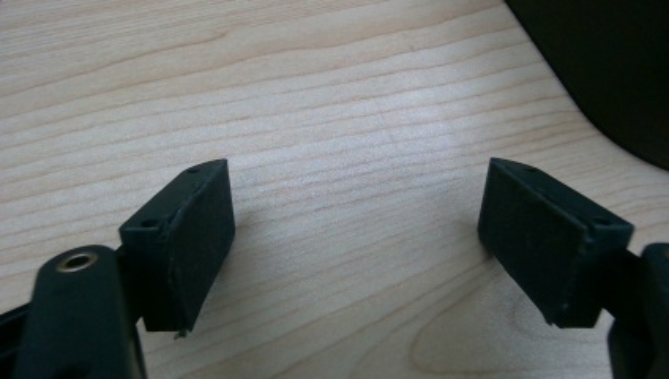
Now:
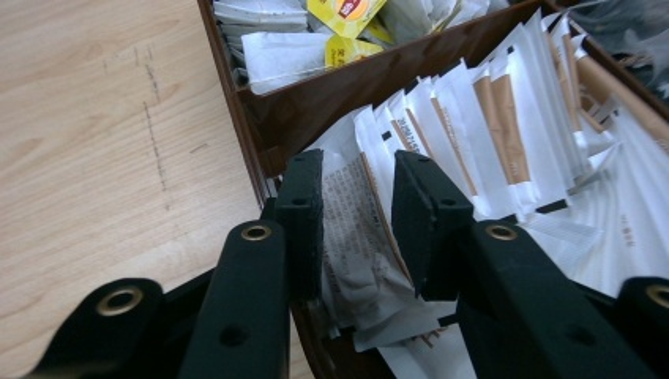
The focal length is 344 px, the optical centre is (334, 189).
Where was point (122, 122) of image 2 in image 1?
out of view
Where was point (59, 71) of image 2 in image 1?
out of view
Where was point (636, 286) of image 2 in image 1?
on the gripper
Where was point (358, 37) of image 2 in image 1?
out of view
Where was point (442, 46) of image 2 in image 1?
out of view
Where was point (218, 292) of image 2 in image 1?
on the gripper
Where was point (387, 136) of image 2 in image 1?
out of view
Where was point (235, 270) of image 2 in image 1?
on the gripper
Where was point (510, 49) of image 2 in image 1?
out of view
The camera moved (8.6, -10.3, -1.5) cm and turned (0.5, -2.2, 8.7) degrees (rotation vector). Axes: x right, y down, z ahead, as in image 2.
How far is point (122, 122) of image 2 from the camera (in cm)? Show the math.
In image 1: out of view, so can't triangulate
Estimated depth ≈ 19.4 cm
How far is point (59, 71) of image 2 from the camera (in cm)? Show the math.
In image 1: out of view, so can't triangulate
Estimated depth ≈ 21.8 cm
